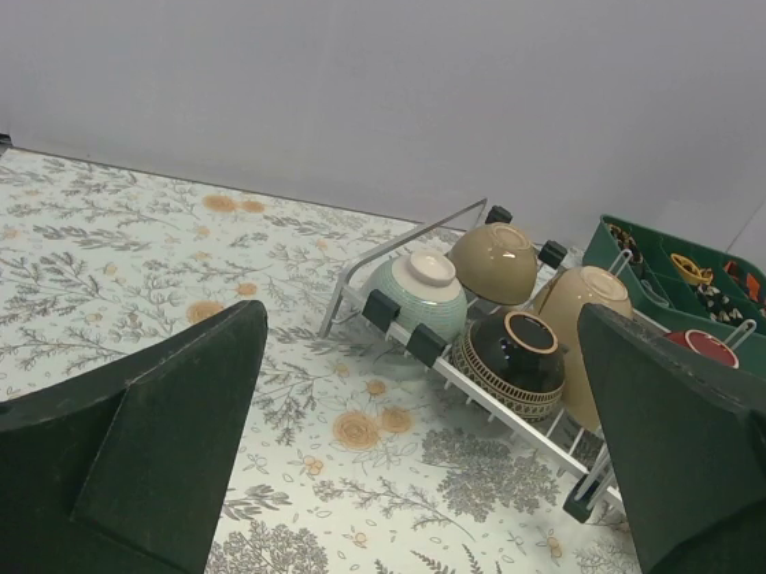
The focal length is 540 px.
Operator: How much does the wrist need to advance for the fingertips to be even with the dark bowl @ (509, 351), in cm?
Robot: around 14.9 cm
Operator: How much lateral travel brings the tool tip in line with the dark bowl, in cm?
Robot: right 7.2 cm
